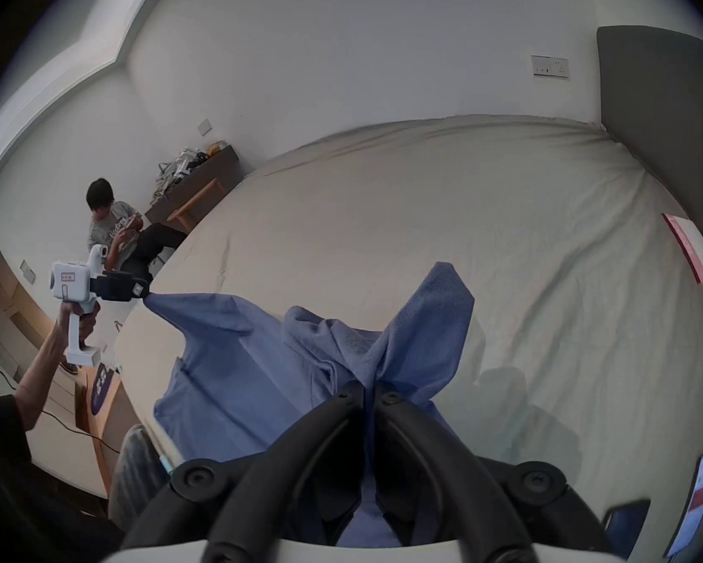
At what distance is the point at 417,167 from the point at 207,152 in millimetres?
1663

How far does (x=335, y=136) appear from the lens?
1.17 m

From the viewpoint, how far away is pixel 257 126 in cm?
129.4

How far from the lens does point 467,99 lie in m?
0.78

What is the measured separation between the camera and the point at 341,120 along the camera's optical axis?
3.636 feet

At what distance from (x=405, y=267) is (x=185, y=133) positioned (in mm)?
2308

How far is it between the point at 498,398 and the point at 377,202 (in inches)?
19.05

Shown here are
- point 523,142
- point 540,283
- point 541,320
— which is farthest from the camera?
point 523,142

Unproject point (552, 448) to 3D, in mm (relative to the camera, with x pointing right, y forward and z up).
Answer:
(205, 145, -177)

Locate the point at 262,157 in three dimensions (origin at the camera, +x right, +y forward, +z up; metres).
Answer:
(-0.656, 1.503, 0.889)

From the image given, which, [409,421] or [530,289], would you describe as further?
[530,289]

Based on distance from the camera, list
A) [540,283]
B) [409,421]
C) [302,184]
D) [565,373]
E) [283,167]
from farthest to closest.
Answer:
1. [283,167]
2. [302,184]
3. [540,283]
4. [565,373]
5. [409,421]

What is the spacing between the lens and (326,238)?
1.729 ft

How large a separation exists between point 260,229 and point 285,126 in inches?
37.97

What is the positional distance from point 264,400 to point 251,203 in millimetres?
873

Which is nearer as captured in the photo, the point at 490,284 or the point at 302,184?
the point at 490,284

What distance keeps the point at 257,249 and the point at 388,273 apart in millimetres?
407

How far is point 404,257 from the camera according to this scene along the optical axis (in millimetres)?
402

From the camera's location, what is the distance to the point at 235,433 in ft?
0.87

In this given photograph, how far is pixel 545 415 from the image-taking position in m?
0.17

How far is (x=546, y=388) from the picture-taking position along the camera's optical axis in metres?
0.19

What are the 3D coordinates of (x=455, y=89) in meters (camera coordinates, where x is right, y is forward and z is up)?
(0.442, 0.769, 0.864)

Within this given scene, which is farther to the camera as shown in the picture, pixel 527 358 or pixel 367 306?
pixel 367 306
